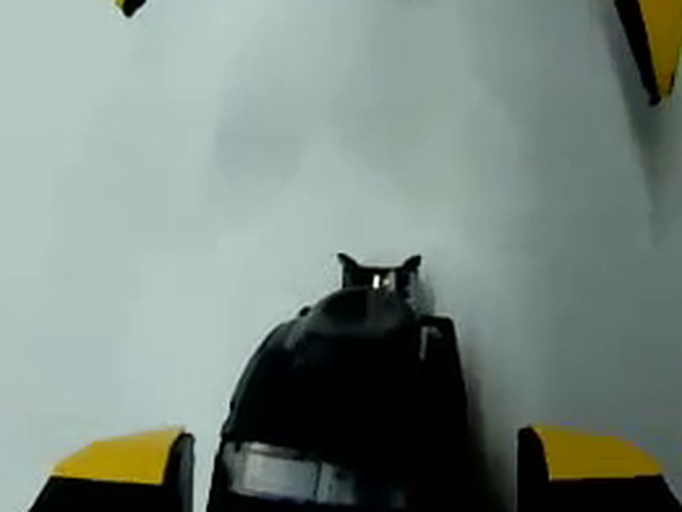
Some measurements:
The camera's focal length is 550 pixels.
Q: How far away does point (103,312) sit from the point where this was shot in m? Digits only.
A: 0.193
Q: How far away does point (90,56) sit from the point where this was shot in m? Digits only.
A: 0.236
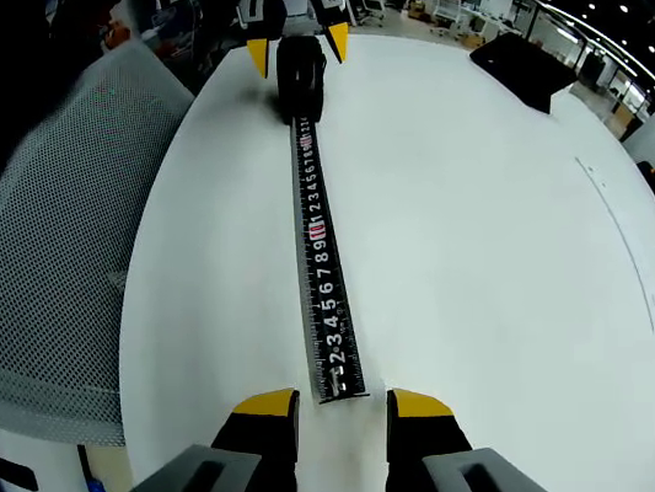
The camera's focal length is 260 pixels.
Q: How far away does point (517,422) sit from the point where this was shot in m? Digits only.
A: 0.110
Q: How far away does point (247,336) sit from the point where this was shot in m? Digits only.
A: 0.148
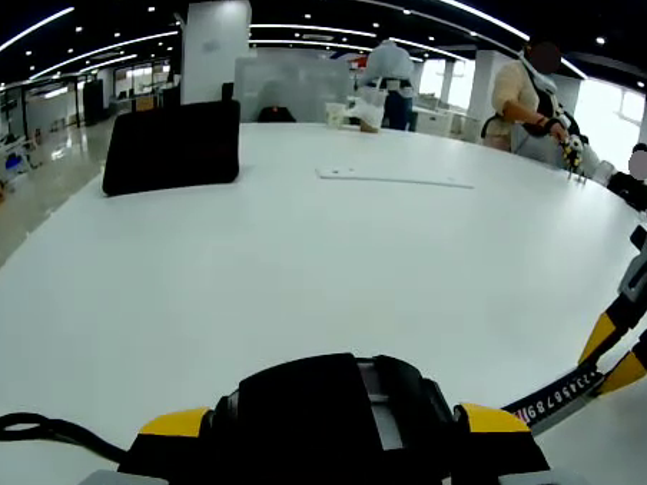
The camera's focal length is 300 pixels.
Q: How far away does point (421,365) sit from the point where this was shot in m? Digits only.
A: 0.187
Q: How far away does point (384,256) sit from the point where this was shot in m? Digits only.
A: 0.304
